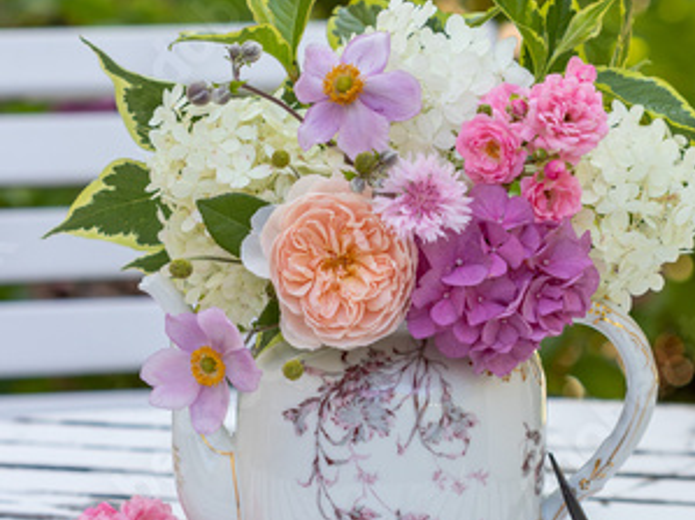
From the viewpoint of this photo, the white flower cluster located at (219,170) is 1100 mm away.
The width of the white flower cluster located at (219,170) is 89 mm.
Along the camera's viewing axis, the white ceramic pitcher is 1127 mm out.
